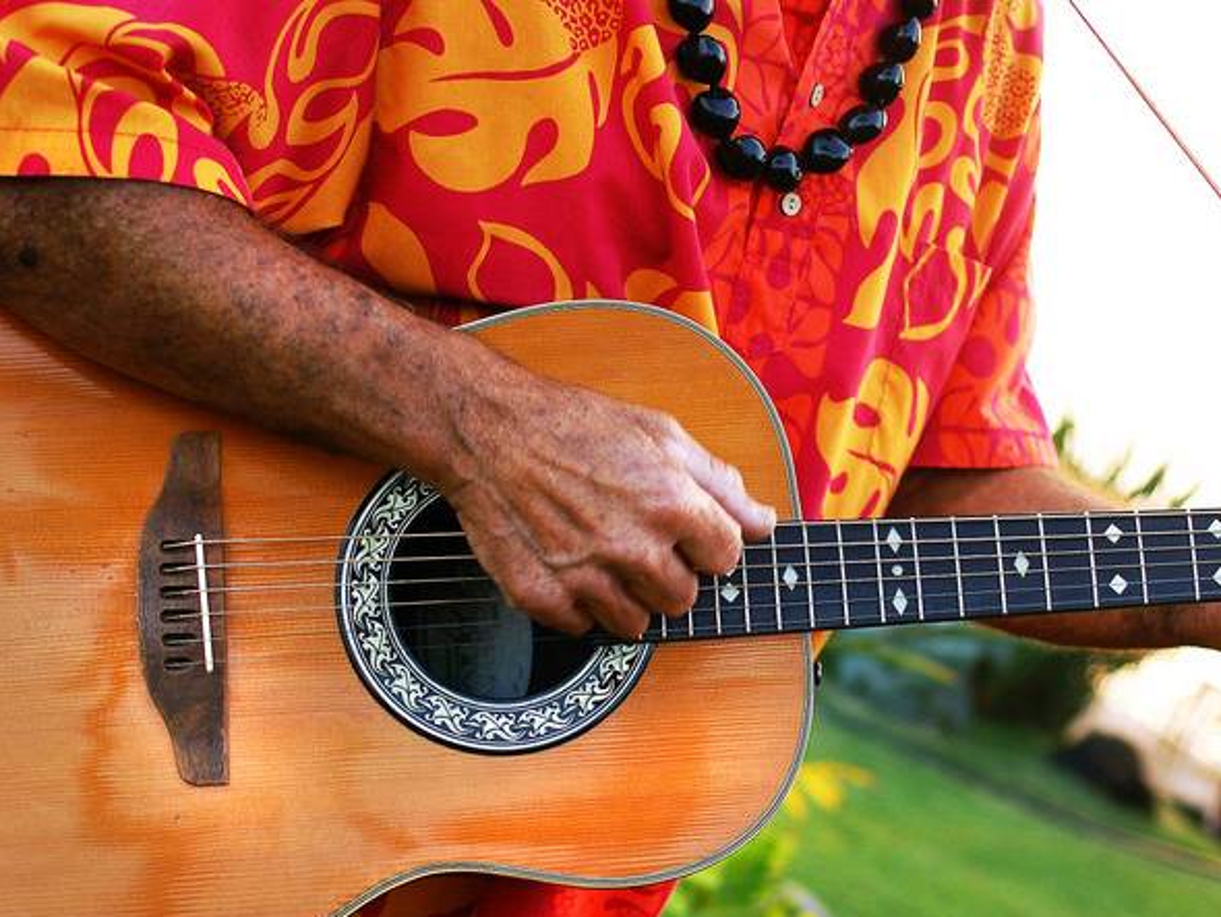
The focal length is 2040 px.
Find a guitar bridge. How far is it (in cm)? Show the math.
Location: (185, 607)
Opposite edges: (185, 433), (189, 781)
Size in pixels = sqrt((189 - 185)^2 + (781 - 433)^2) = 348 px
Actual size: about 16.4 cm
Distance = focal length * actual size / size in pixels = 2040 * 16.4 / 348 = 96.1 cm
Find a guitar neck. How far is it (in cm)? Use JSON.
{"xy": [1035, 568], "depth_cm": 106.2}
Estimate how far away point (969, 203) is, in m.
1.112
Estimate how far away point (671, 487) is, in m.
0.954
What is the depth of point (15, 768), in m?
0.944
